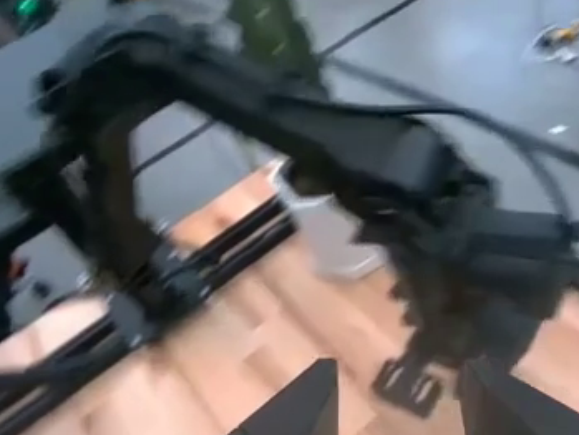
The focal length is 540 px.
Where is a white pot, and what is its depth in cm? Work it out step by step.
Location: (345, 259)
Endpoints: (272, 167), (361, 276)
Apparent span = √((361 - 272)² + (276 - 167)²) = 141 px
Real span ≈ 17.2 cm
Distance = focal length · real span / apparent span = 540 · 17.2 / 141 = 65.9 cm
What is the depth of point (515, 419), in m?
0.080
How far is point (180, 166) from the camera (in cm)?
258.8
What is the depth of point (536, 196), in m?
1.843
